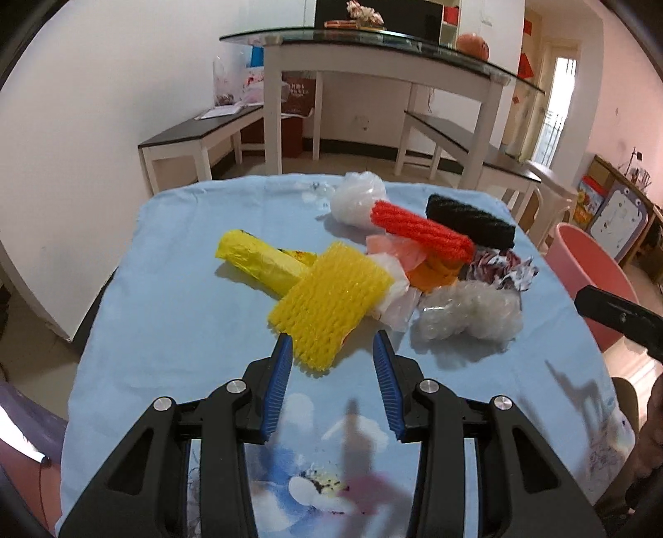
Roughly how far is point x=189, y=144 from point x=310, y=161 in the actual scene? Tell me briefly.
Just about 104.3 cm.
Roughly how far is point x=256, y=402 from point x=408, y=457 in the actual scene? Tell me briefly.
Just about 10.8 cm.
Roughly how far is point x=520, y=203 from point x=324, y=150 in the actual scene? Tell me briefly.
Just about 139.9 cm.
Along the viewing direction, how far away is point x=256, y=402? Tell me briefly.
7.3 cm or so.
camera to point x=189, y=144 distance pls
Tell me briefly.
67.7 cm from the camera.
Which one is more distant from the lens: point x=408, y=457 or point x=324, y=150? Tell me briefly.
The farther one is point x=324, y=150.
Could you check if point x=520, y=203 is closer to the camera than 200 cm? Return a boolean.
true
